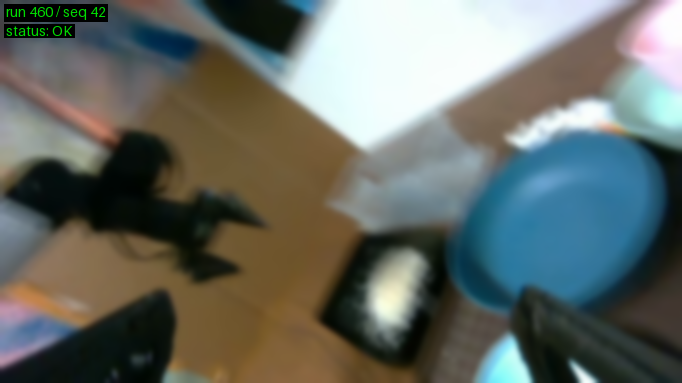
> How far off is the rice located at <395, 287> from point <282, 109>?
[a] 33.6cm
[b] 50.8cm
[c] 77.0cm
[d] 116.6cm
[c] 77.0cm
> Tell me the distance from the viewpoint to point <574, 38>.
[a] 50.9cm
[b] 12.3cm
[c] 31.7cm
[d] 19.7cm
[a] 50.9cm
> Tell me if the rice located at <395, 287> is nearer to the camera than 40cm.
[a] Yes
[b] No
[b] No
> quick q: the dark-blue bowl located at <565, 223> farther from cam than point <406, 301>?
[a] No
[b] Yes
[a] No
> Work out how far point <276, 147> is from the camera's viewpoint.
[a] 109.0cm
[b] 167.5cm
[a] 109.0cm
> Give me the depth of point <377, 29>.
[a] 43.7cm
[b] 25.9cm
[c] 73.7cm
[c] 73.7cm
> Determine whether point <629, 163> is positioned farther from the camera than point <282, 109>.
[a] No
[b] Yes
[a] No
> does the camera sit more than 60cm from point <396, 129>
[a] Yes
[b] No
[a] Yes
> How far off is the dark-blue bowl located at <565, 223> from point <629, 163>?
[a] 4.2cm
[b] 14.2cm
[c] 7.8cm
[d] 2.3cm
[c] 7.8cm
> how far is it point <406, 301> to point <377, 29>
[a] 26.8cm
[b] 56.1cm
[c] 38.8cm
[b] 56.1cm
